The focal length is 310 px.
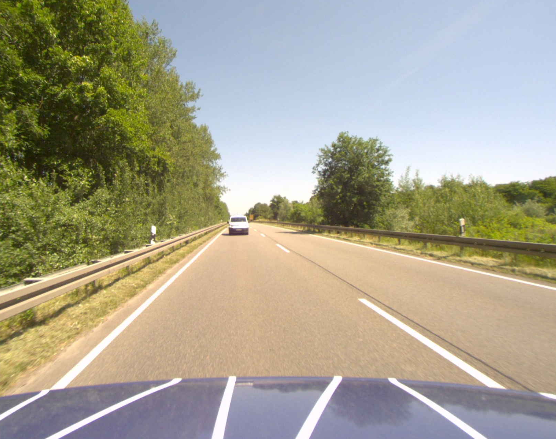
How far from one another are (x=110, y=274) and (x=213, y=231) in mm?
27797

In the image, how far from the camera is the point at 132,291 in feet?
21.4

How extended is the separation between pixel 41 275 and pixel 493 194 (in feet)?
136

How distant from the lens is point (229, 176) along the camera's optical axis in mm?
58239

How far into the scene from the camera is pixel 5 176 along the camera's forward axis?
7086 mm

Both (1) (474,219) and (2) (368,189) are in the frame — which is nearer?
(2) (368,189)

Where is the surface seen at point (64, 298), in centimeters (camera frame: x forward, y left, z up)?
(418, 315, -117)

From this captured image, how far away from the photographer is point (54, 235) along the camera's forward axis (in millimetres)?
8212

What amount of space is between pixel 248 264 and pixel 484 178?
35616mm

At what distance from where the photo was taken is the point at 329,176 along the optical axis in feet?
95.4

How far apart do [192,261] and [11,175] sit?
636 centimetres

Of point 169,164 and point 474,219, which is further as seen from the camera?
point 474,219

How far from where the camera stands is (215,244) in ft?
62.0

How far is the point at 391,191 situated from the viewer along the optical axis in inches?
1117

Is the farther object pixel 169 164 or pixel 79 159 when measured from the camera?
pixel 169 164

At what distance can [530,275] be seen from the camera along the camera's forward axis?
27.7ft

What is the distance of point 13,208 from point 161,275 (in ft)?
13.0

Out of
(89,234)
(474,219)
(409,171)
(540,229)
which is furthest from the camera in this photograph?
(409,171)

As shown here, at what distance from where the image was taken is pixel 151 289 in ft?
23.1

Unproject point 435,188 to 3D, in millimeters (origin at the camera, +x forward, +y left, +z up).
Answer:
(41146, -18555, 3719)

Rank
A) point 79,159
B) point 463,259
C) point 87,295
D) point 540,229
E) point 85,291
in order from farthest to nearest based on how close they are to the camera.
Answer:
point 540,229, point 79,159, point 463,259, point 87,295, point 85,291

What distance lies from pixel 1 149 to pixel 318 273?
10510mm

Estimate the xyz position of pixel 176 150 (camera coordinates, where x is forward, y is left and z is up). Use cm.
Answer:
(2566, 883, 590)
